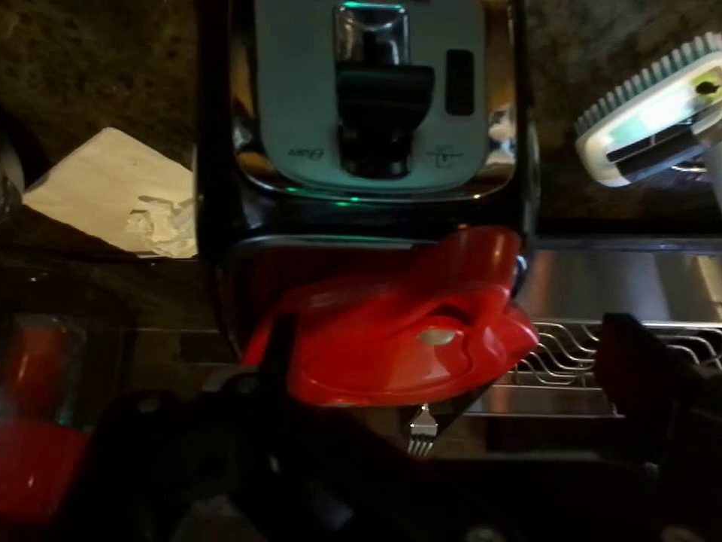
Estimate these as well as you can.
- Between the point at [356, 401] and the toaster seen at [376, 98], which is at greater depth? Format: JSON
- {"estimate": "point at [356, 401]"}
- Between the toaster seen at [376, 98] and the point at [57, 435], how far is it, in cm? Format: JSON
- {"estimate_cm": 58.2}
- Pick the nearer of the point at [232, 309] and the point at [382, 78]. Format: JSON
- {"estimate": "point at [382, 78]"}
- How far does the point at [42, 150] lie from the point of view of this shot, in cm? Format: JSON
- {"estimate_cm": 43.1}
- Tell me the distance from the viewpoint to the point at [432, 312]. I need it in cm. Format: JSON
- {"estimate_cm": 21.3}
- What's the range from the camera to the point at [57, 435], in cm? Format: JSON
- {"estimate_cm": 60.2}
- Please report the distance between the lens and the point at [591, 55]. I need it in cm. Format: JSON
- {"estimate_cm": 35.9}
